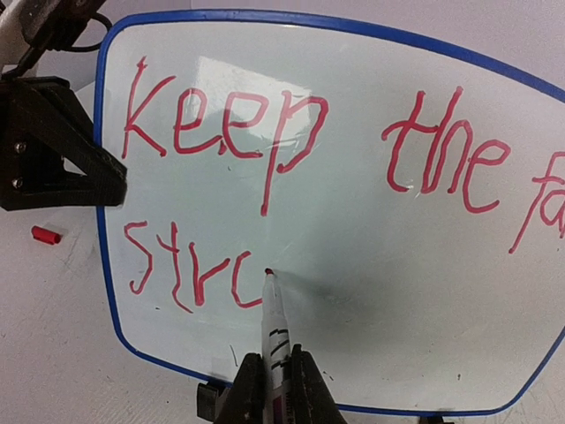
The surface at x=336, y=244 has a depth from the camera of 13 cm.
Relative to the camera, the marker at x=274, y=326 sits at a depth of 11 cm.
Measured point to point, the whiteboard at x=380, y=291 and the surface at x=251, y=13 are 13 cm apart.
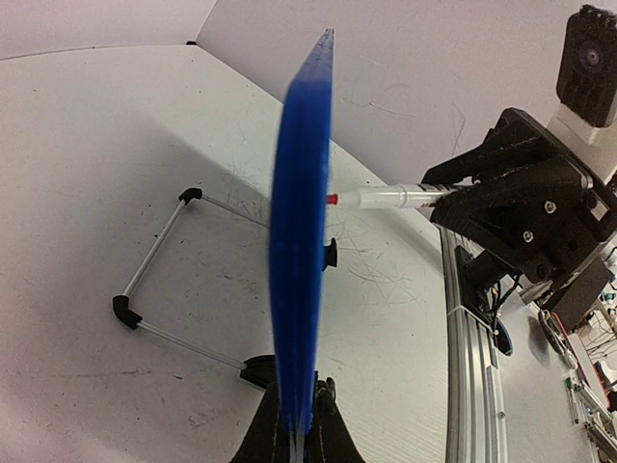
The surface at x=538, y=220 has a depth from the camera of 14 cm.
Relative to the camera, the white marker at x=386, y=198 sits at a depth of 13 cm.
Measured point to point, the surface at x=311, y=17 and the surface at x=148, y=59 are 35 cm apart.
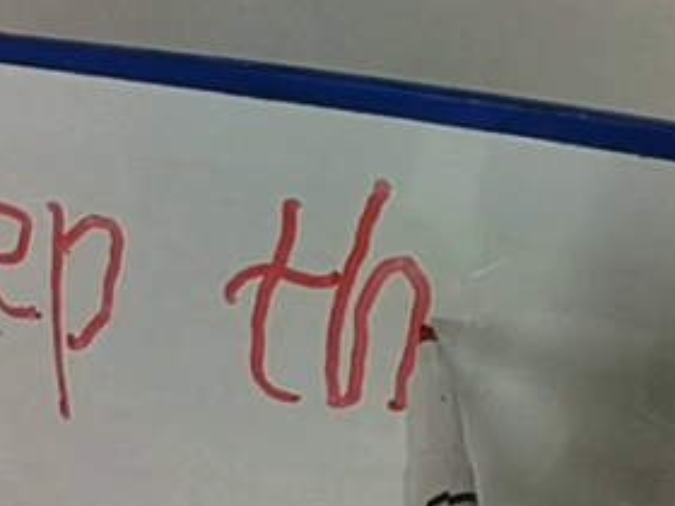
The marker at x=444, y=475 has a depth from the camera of 11 cm.
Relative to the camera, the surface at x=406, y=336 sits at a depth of 15 cm.
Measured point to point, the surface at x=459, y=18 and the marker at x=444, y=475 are 40 cm apart.
